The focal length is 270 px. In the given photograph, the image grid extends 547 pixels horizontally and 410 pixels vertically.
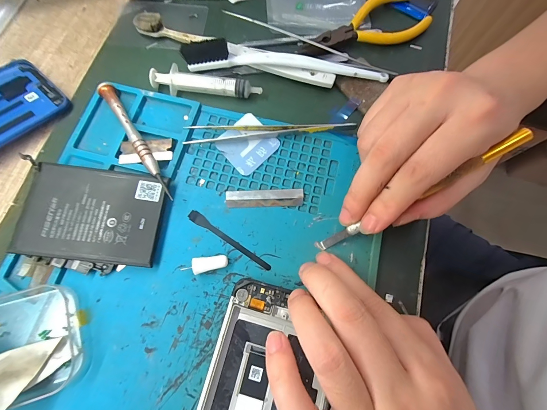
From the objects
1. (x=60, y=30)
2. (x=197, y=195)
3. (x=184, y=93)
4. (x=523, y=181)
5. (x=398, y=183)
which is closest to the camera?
(x=398, y=183)

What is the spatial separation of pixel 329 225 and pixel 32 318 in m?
0.203

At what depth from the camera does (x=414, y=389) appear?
12.2cm

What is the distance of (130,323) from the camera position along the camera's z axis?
0.571 ft

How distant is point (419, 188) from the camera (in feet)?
0.497

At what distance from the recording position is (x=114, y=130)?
0.216 m

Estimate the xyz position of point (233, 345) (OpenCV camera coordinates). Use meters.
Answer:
(-0.025, 0.089, 0.168)

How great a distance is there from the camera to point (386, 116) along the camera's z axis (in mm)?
166

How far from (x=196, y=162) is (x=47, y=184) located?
0.099m

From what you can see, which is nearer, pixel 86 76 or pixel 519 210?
pixel 86 76

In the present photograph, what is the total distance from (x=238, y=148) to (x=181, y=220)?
70 millimetres

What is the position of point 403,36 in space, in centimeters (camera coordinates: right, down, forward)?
(11.4, -14.8, 23.4)

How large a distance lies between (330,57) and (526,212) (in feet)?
3.881

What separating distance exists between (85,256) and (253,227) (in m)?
0.112

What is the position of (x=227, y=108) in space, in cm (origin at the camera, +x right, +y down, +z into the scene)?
(-3.8, -8.1, 22.3)

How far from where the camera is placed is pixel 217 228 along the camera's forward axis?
19.3 centimetres

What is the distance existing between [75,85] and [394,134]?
26.4 centimetres

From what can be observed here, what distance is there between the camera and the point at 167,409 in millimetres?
160

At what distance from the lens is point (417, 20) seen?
24.8 cm

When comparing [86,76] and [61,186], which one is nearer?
[61,186]

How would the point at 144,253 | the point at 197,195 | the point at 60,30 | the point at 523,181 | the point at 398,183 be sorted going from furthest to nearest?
the point at 523,181, the point at 60,30, the point at 197,195, the point at 144,253, the point at 398,183

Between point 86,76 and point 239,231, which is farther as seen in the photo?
point 86,76

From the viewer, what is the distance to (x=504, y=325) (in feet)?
0.885
